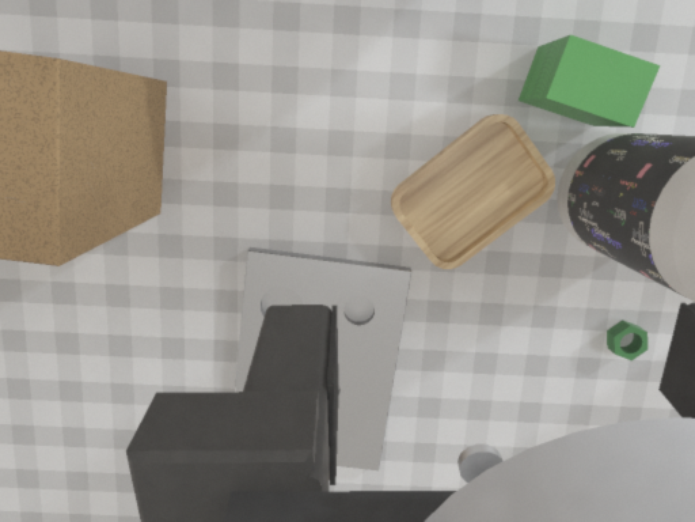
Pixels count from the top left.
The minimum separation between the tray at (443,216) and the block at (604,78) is 1 cm.
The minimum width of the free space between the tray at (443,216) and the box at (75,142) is 13 cm.
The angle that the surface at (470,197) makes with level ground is 0 degrees.
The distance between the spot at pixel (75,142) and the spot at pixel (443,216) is 19 cm.
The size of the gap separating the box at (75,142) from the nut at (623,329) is 27 cm.
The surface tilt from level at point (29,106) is 0 degrees.
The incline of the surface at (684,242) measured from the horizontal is 59 degrees.
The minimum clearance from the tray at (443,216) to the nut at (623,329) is 9 cm.
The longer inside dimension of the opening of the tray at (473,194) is 7 cm.
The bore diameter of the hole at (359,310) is 2 cm.
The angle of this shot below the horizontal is 76 degrees.
